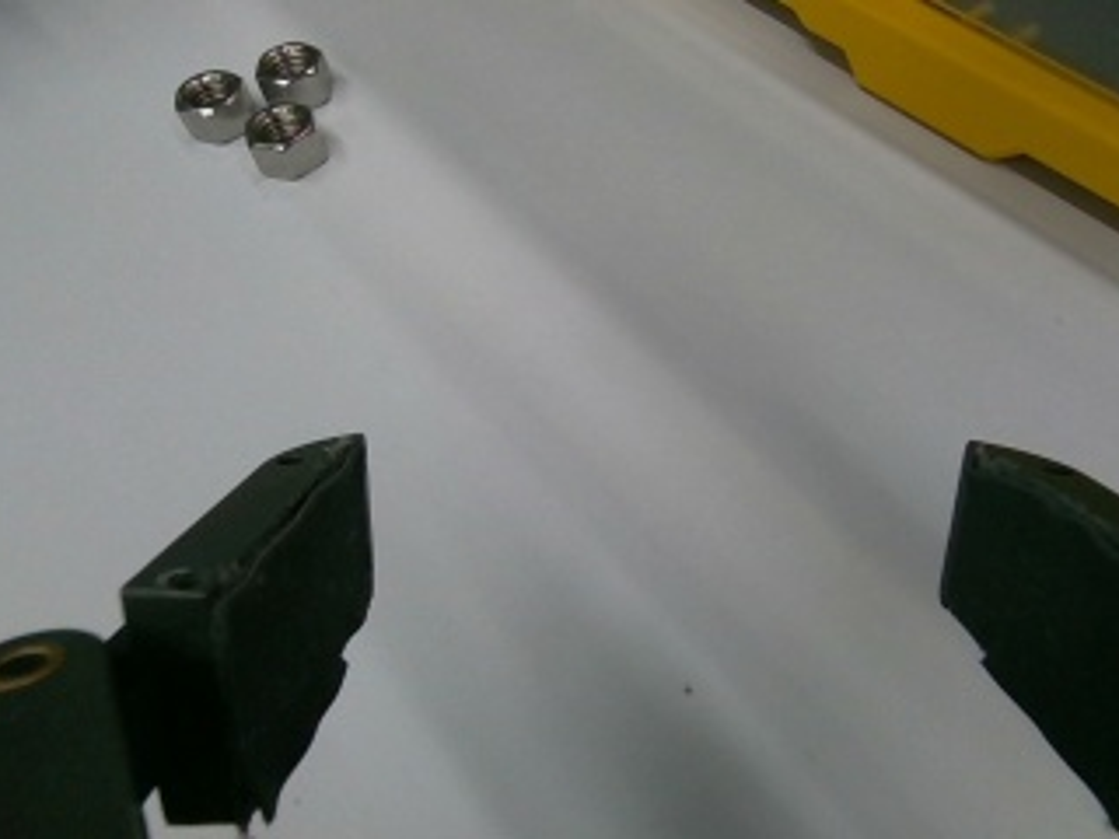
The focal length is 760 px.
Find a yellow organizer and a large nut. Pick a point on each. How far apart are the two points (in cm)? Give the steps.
Yellow organizer: at (1012, 106), depth ≈ 20.3 cm
Large nut: at (291, 75), depth ≈ 25.3 cm
Difference in the image plane ≈ 21.5 cm
Depth difference = 25.3 - 20.3 = 5.0 cm
Total distance = √(difference in the image plane² + depth difference²) = √(21.5² + 5.0²) = 22.1 cm
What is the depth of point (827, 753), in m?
0.14
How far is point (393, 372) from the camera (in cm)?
19.6
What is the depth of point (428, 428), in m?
0.19
